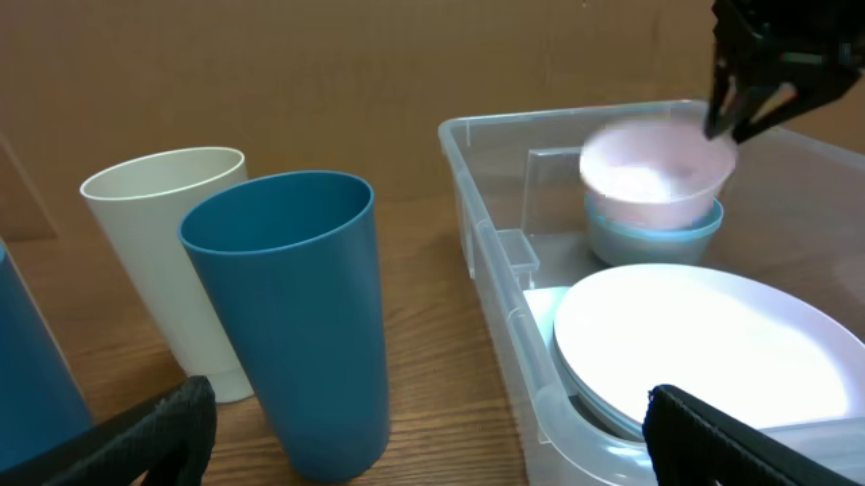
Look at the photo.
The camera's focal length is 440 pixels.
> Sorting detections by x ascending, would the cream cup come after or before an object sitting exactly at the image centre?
before
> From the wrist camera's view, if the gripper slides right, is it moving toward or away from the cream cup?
away from
